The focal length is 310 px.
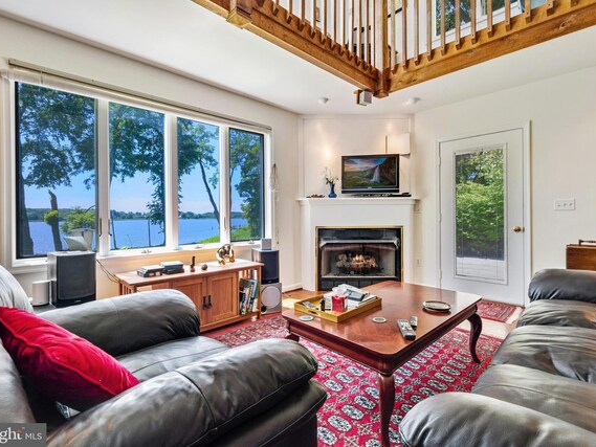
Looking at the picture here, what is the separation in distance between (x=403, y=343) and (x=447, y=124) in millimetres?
3471

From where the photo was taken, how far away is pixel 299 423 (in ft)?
2.91

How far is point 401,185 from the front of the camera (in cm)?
430

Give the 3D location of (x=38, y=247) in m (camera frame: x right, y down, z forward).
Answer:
(-2.04, 0.19, 2.49)

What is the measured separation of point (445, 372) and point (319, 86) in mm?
2931

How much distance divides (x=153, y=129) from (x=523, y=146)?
402cm

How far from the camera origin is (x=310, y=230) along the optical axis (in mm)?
4227

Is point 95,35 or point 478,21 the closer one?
point 95,35

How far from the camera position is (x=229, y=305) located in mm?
2958

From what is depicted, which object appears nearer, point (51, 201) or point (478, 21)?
point (51, 201)

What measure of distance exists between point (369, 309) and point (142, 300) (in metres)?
1.32

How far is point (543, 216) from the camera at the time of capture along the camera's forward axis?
327 cm

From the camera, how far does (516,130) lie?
11.2 feet

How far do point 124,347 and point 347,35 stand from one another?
13.6 ft

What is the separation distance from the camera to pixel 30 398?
0.87 metres

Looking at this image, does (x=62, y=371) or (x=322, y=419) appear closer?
(x=62, y=371)

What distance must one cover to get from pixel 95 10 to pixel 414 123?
3701 mm

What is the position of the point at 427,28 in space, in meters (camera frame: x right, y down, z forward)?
(1.18, -1.76, 2.72)

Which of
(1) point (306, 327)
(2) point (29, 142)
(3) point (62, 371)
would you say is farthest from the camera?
(2) point (29, 142)

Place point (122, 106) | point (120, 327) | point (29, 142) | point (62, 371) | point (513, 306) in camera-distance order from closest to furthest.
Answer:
point (62, 371) < point (120, 327) < point (29, 142) < point (122, 106) < point (513, 306)

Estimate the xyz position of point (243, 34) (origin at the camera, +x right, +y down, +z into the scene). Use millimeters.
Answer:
(-426, -1499, 2436)

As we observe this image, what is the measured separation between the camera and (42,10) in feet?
7.35

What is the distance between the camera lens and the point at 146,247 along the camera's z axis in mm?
3076
